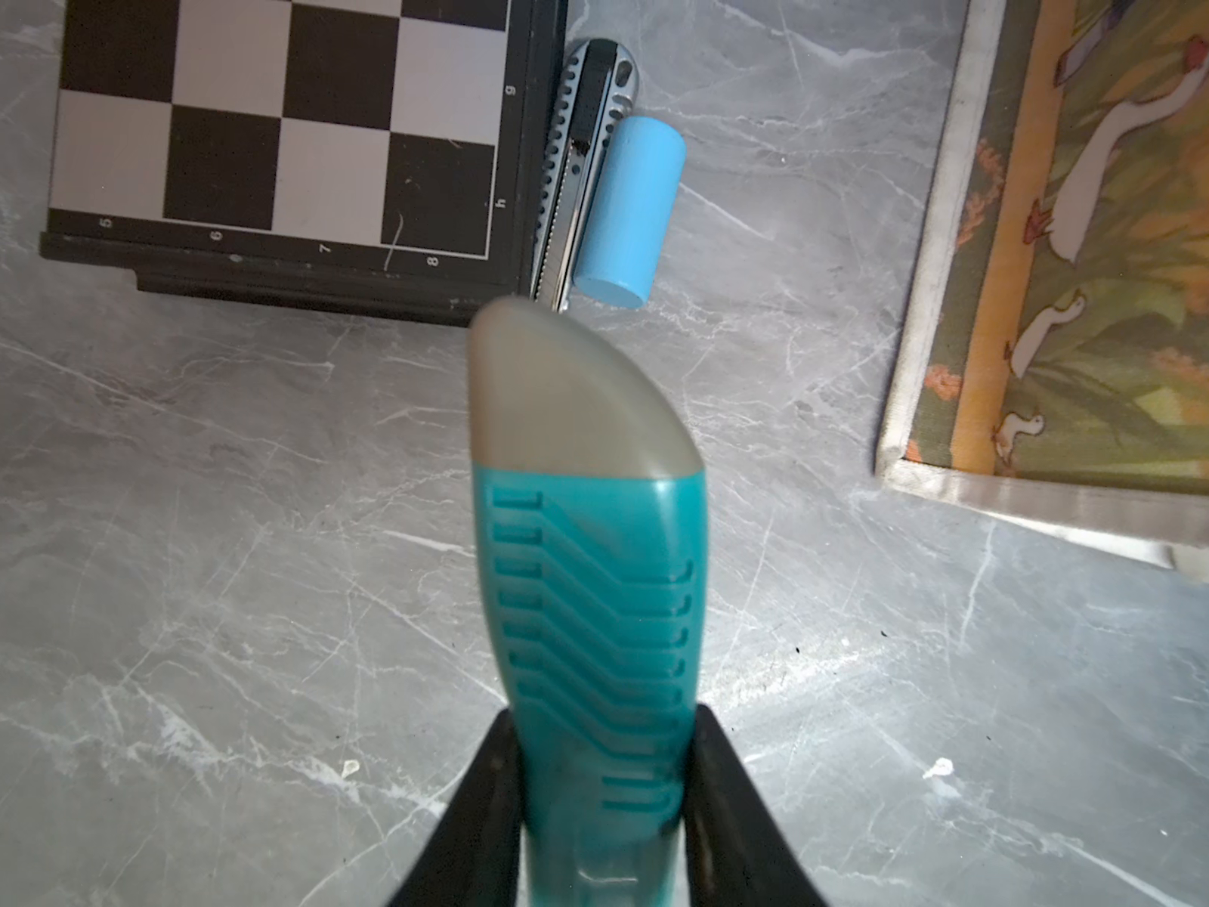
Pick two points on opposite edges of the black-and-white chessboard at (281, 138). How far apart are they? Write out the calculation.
Physical size: about 15.6 cm
Edge pixels: (56, 116), (540, 164)
Apparent size = sqrt((540 - 56)^2 + (164 - 116)^2) = 486 px
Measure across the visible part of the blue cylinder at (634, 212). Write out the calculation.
Physical size: about 2.9 cm
Edge pixels: (593, 201), (668, 221)
Apparent size = sqrt((668 - 593)^2 + (221 - 201)^2) = 78 px
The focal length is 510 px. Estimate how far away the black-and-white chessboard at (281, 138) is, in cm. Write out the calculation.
Depth = focal length * physical size / apparent size = 510 * 15.6 / 486 = 16.4 cm
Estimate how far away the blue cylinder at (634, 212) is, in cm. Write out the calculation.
Depth = focal length * physical size / apparent size = 510 * 2.9 / 78 = 19.0 cm
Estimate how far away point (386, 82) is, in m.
0.169
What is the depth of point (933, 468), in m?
0.207
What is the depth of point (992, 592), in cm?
21.8
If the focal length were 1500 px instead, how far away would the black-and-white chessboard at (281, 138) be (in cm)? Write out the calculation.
Depth = focal length * physical size / apparent size = 1500 * 15.6 / 486 = 48.1 cm
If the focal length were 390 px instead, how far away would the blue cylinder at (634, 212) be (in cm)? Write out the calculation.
Depth = focal length * physical size / apparent size = 390 * 2.9 / 78 = 14.5 cm
